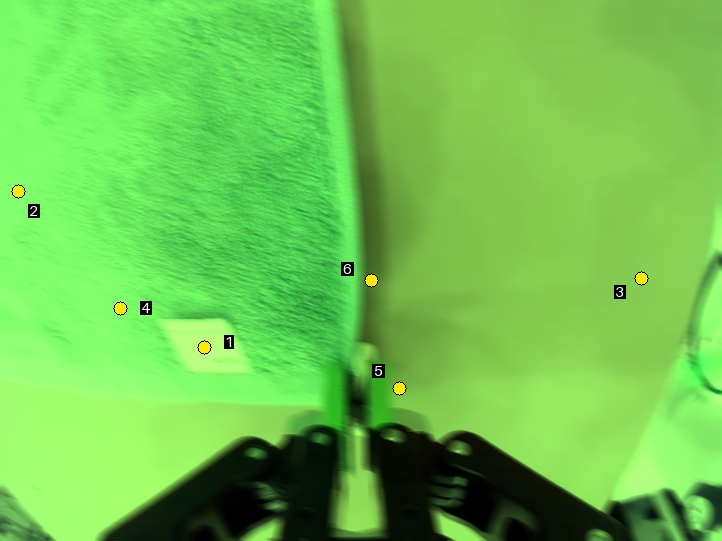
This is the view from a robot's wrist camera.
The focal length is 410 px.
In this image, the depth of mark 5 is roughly 16.2cm.
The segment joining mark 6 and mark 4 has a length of 10.9cm.
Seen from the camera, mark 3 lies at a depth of 13.2cm.
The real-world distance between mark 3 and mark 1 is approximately 17.7cm.
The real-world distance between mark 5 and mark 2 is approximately 18.9cm.
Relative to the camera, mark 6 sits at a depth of 14.1cm.
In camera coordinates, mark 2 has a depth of 13.3cm.
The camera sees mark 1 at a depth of 16.0cm.
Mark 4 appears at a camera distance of 15.6cm.
